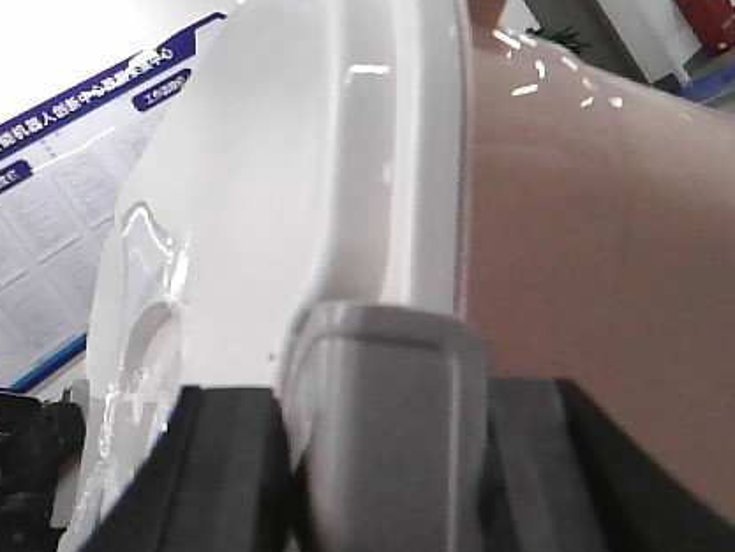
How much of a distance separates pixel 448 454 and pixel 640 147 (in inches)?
3.84

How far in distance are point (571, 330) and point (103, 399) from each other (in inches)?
5.52

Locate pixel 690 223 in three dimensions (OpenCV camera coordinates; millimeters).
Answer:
(62, -10, 170)

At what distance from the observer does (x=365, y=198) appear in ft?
0.43

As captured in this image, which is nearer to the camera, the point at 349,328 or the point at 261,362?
the point at 349,328

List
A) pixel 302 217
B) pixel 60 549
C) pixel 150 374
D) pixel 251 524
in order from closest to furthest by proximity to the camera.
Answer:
pixel 251 524
pixel 302 217
pixel 150 374
pixel 60 549

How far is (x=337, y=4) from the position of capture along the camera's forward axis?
0.15m

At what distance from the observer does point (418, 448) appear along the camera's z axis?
99 millimetres

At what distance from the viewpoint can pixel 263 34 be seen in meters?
0.19

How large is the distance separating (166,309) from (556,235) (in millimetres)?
98

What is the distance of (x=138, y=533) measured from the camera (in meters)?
0.08

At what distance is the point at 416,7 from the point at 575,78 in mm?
44

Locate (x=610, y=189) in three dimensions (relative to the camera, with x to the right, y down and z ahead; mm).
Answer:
(45, -16, 162)

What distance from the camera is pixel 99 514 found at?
229mm

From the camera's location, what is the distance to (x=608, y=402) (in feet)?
0.52

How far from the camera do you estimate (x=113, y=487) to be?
0.701ft

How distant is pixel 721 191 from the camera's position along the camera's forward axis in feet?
0.59

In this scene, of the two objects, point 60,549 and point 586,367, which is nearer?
point 586,367

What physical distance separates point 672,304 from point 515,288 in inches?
1.56

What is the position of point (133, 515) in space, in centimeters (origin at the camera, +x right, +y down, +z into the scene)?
(-2.3, 2.3, 8.7)

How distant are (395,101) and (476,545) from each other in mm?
71

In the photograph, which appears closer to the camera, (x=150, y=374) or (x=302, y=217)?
(x=302, y=217)

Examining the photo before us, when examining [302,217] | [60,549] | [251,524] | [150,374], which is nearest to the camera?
[251,524]
